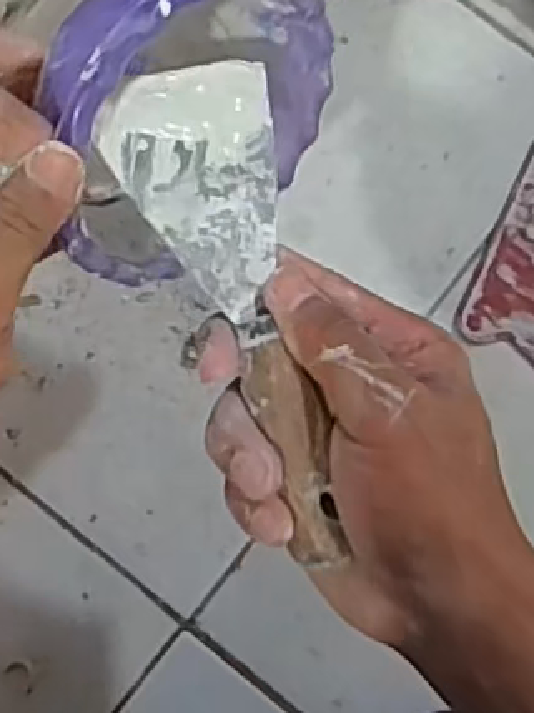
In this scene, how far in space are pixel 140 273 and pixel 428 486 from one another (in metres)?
0.146

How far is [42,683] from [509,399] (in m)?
0.322

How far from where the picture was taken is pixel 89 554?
0.575m

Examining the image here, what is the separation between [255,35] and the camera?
37.8 centimetres

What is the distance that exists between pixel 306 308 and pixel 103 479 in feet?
1.005

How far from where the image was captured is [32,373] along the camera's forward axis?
0.581 metres

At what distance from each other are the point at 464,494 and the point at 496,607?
33mm

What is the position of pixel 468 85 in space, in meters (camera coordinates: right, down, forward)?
(0.124, -0.168, 0.589)

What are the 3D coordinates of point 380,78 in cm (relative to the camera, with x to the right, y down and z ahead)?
(7.0, -17.3, 59.2)

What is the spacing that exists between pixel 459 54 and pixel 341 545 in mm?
393

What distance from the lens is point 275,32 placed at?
0.375 m

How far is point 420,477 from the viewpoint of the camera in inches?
11.04

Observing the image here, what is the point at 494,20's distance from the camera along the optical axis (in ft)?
1.947

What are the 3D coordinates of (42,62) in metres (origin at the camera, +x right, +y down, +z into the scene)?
(-0.079, -0.104, 0.333)

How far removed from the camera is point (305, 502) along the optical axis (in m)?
0.298

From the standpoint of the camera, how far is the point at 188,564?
0.571 metres

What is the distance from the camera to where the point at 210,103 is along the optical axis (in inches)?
13.09

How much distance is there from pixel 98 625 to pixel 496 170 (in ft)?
1.193
